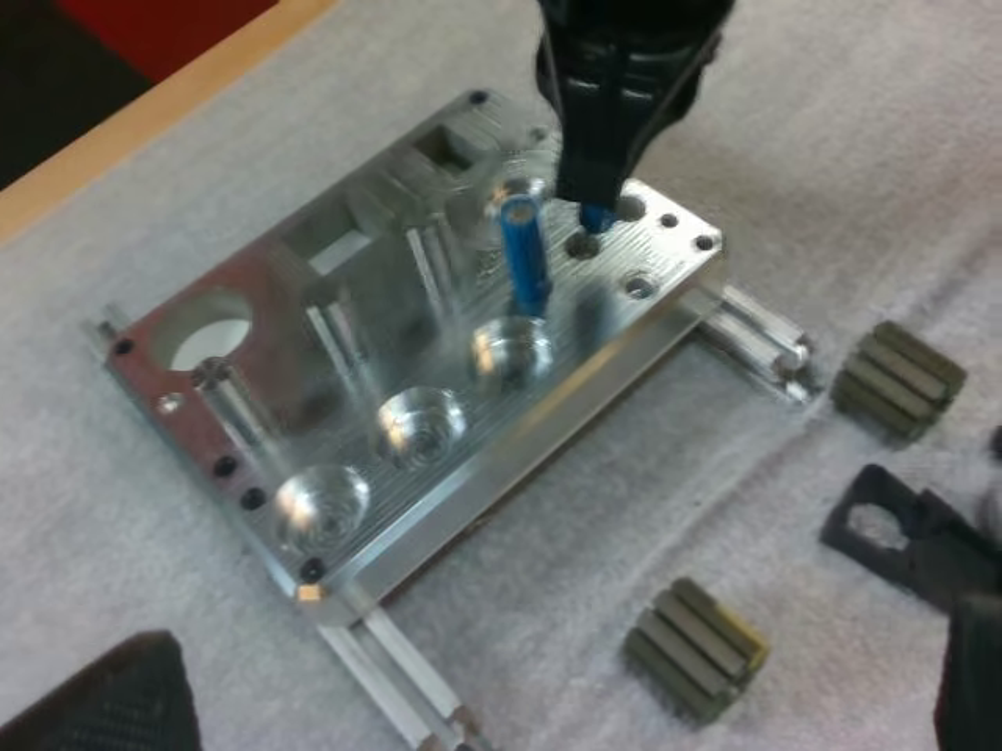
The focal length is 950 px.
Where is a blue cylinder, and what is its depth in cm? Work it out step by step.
Pixel: (520, 212)
Endpoints: (515, 196), (535, 313)
Size in the image = sqrt((535 - 515)**2 + (313 - 196)**2) = 119 px
True size ~ 5.2 cm
Depth = focal length * true size / size in the image = 950 * 5.2 / 119 = 41.5 cm
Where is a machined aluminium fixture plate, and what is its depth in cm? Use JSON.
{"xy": [356, 390], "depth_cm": 40.6}
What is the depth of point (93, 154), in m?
0.604
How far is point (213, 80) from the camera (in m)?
0.625
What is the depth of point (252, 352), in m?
0.425
